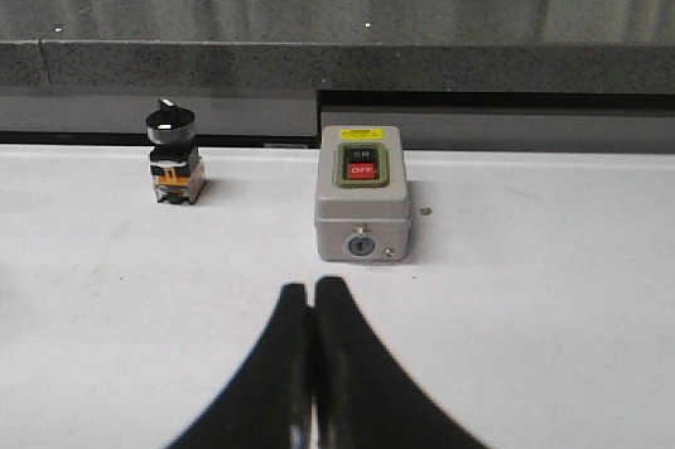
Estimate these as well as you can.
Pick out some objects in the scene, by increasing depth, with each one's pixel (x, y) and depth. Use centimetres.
- gray switch box: [363, 209], 37.4 cm
- black and orange bottle: [177, 168], 44.5 cm

